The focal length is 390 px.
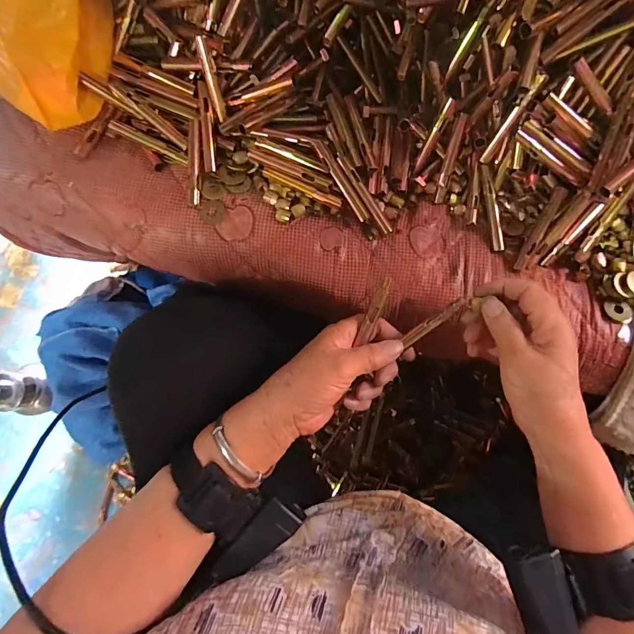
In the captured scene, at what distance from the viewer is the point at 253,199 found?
379 millimetres

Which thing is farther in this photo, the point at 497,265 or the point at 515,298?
the point at 497,265

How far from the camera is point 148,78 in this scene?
38.7cm

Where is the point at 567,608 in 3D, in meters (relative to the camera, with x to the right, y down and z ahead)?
(0.161, 0.184, 0.248)

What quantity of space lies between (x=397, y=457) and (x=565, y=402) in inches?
15.64

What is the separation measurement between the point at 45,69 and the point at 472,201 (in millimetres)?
401

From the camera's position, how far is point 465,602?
1.025ft

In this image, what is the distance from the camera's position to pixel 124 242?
1.371 feet

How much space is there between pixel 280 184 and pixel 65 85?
20.1 cm

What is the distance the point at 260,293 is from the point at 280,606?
0.262 m

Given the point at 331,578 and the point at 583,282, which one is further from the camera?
the point at 583,282

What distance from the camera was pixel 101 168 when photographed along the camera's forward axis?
396 mm

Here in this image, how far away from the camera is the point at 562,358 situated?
0.263 metres

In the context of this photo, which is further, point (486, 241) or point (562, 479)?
point (486, 241)

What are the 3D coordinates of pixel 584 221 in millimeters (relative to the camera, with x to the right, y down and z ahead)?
(246, -89, 330)

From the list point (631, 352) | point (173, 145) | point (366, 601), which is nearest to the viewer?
point (366, 601)

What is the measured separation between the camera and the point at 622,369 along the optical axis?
33.9 cm

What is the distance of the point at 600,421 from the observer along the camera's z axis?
14.01 inches

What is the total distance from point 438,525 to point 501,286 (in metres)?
0.232

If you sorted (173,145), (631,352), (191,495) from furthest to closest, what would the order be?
(173,145) > (631,352) > (191,495)

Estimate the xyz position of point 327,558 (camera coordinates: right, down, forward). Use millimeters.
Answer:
(11, 189, 324)

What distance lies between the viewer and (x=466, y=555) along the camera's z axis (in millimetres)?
349

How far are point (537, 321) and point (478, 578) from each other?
22.9 cm
